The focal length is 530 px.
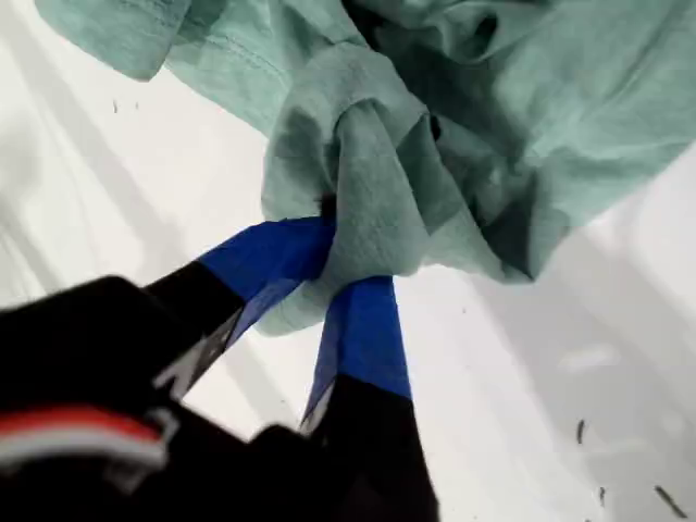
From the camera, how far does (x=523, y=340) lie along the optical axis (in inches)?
9.64

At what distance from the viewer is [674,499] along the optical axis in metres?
0.24

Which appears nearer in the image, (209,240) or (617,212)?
(617,212)

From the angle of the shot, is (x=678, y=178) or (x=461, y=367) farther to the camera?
(x=461, y=367)

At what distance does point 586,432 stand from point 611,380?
0.03 metres

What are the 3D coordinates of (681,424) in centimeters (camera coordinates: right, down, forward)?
(13.9, 6.8, 22.2)

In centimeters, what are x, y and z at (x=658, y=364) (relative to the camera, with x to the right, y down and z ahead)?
(12.7, 4.2, 21.8)

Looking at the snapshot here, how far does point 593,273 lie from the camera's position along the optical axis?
219 mm

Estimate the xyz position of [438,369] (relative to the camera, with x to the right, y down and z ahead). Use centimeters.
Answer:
(4.8, 5.5, 27.3)

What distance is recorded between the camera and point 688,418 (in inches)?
8.65

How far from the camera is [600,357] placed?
0.23 metres

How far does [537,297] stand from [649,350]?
4.7 cm

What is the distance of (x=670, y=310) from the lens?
0.21m

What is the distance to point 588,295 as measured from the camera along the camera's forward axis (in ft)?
0.73

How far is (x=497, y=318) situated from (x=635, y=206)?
0.247 feet

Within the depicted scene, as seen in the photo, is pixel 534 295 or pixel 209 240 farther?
pixel 209 240

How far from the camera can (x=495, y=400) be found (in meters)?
0.26

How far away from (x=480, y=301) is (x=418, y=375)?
0.06m

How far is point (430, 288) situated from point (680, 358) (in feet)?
0.34

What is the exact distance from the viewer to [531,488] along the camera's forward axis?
275 mm
